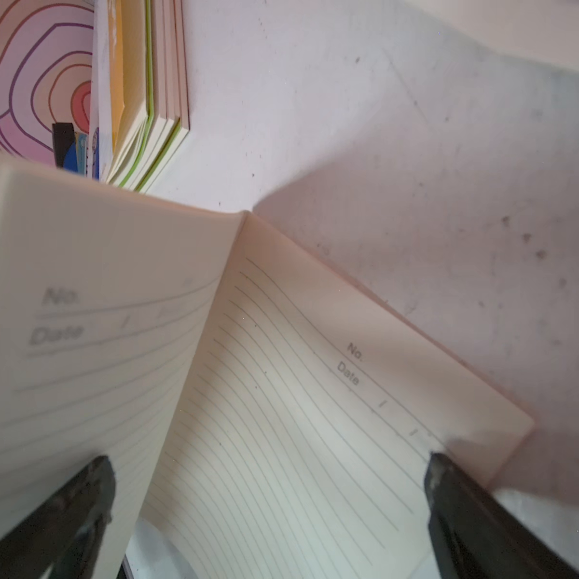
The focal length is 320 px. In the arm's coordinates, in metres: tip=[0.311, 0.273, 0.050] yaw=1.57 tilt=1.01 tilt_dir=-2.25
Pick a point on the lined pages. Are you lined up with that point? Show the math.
Lined pages: pixel (302, 401)
Going straight down, the gripper lands at: (359, 444)
Error right in the picture ~ -0.030 m
Error up in the picture ~ 0.009 m
Picture right, in the arm's axes = (cos(yaw), sin(yaw)) = (cos(1.57), sin(1.57)) = (0.001, 1.000)
Picture up, in the arm's axes = (-sin(yaw), cos(yaw)) = (-1.000, 0.001)
Move = error right * picture right + error up * picture up = -0.030 * (0.001, 1.000) + 0.009 * (-1.000, 0.001) = (-0.009, -0.030) m
New position = tip + move = (0.311, 0.273) + (-0.009, -0.030) = (0.302, 0.243) m
Length of the move = sqrt((-0.009)**2 + (-0.030)**2) = 0.031 m
Lined up (within 0.02 m)? 0.031 >= 0.02, so no
